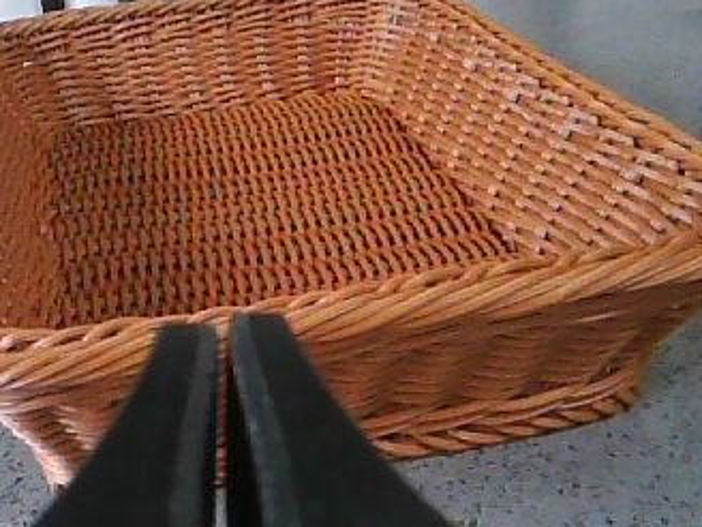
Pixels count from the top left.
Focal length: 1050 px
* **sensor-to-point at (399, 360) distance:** 27.3 cm
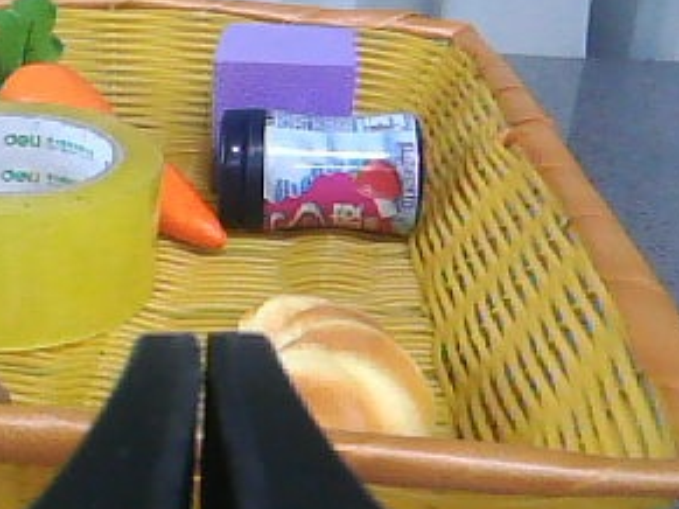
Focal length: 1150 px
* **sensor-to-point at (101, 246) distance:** 36.3 cm
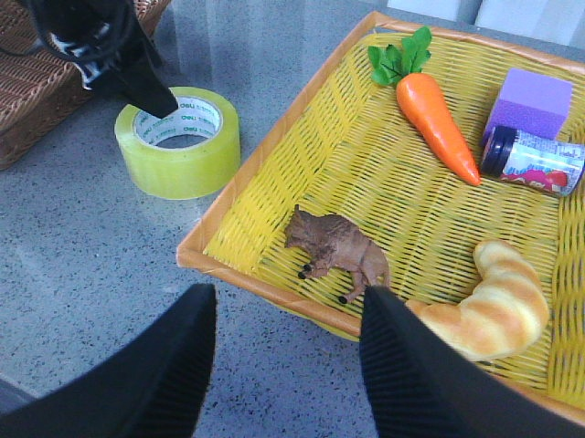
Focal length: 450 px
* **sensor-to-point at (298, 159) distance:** 39.1 cm
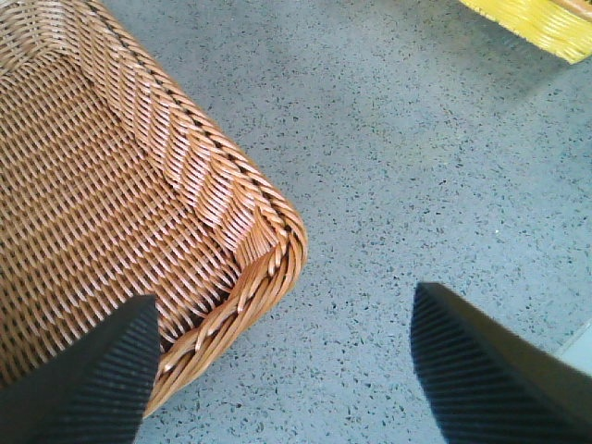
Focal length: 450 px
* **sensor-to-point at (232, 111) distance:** 35.5 cm
